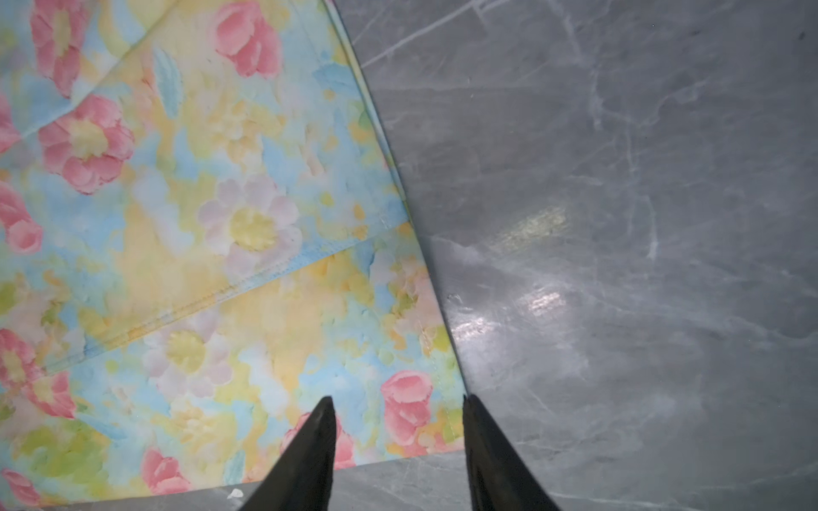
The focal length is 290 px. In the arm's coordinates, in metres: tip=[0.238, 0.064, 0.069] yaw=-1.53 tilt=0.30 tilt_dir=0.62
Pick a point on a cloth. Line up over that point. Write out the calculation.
Cloth: pixel (217, 284)
Spot straight below the gripper: (414, 325)
Gap right in the picture ≈ -0.110 m
Gap up in the picture ≈ 0.017 m
Picture right, in the arm's axes = (cos(yaw), sin(yaw)) = (cos(-1.53), sin(-1.53)) = (0.041, -0.999)
Picture up, in the arm's axes = (-sin(yaw), cos(yaw)) = (0.999, 0.041)
Move = gap right × picture right + gap up × picture up = -0.110 × (0.041, -0.999) + 0.017 × (0.999, 0.041) = (0.012, 0.111) m
Goal = tip + move = (0.238, 0.064) + (0.012, 0.111) = (0.250, 0.175) m
Length of the move = √(0.012² + 0.111²) = 0.112 m
Already lined up (within 0.02 m)? 0.112 ≥ 0.02, so no
